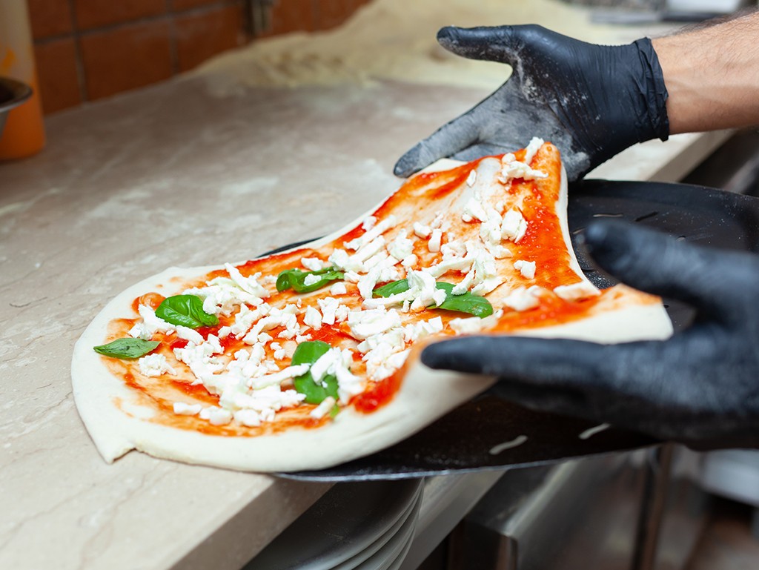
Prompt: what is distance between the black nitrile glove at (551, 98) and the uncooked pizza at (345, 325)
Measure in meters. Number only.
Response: 0.287

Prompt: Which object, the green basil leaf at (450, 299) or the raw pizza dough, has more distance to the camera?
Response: green basil leaf

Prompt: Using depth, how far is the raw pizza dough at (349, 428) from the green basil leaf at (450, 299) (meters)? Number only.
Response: 0.127

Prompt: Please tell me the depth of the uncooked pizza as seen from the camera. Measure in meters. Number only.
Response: 0.701

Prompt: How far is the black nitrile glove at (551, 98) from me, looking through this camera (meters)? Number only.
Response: 0.887

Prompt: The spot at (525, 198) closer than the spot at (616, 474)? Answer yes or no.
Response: Yes

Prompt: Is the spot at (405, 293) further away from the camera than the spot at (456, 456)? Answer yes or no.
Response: Yes

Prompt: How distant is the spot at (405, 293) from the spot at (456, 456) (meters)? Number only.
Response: 0.141

